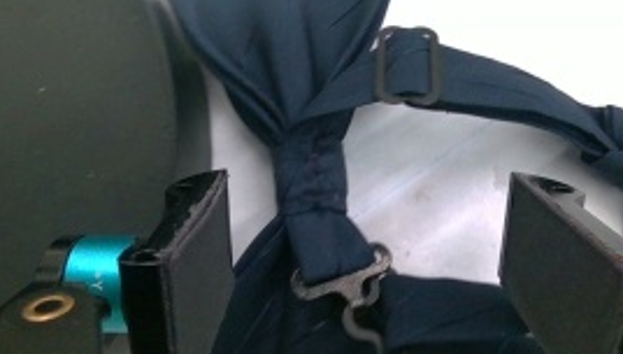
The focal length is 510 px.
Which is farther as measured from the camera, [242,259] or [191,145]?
[191,145]

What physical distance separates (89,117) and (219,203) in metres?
0.070

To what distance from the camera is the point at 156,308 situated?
0.067m

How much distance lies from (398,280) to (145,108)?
83 mm

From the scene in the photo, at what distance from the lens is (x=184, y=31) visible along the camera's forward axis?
0.121 metres

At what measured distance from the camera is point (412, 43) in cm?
10.0

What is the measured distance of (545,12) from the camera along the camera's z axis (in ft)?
0.438

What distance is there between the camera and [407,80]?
9.8 cm

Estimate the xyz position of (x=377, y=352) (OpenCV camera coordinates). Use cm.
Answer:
(1.3, 3.5, 9.9)

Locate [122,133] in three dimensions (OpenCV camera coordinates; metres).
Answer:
(-0.051, -0.012, 0.137)

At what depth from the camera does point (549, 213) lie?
8.2 centimetres

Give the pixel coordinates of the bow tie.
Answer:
(314, 194)

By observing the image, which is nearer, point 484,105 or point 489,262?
point 484,105

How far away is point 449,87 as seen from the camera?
9.8cm

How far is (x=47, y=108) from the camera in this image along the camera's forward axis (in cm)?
14.0

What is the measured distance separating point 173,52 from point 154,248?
0.217ft

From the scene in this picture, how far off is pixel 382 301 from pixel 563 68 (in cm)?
8.1

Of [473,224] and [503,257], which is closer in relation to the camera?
[503,257]
